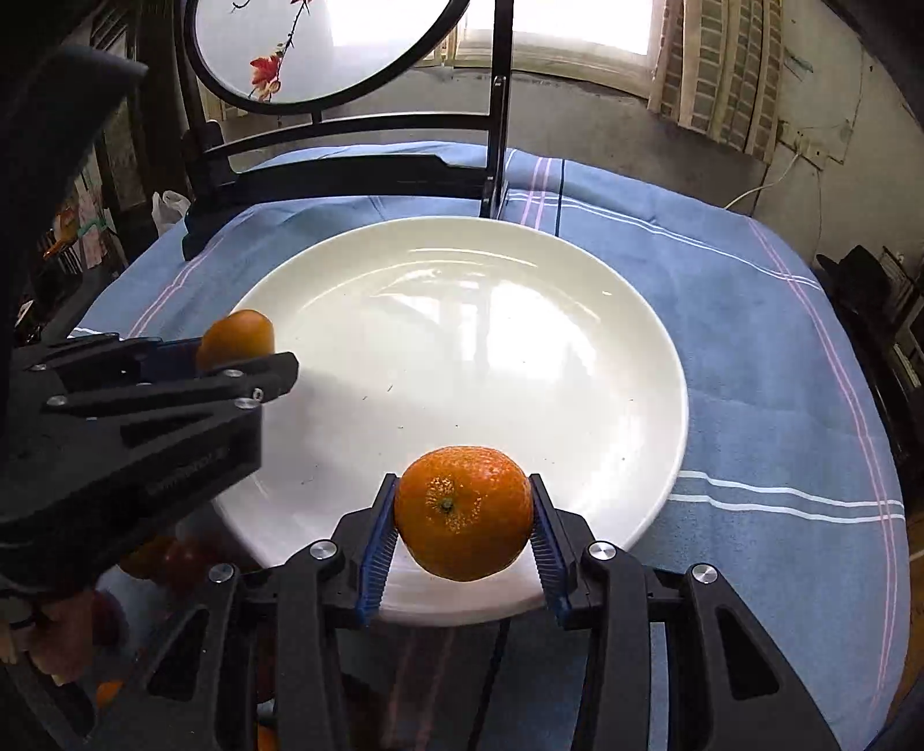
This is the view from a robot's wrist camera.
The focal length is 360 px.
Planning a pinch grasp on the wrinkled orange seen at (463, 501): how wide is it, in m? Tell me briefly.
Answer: 0.040 m, roughly.
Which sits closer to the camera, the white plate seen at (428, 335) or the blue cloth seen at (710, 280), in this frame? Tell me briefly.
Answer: It looks like the white plate is nearer.
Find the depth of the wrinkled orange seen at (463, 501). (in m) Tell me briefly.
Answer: Depth: 0.093 m.
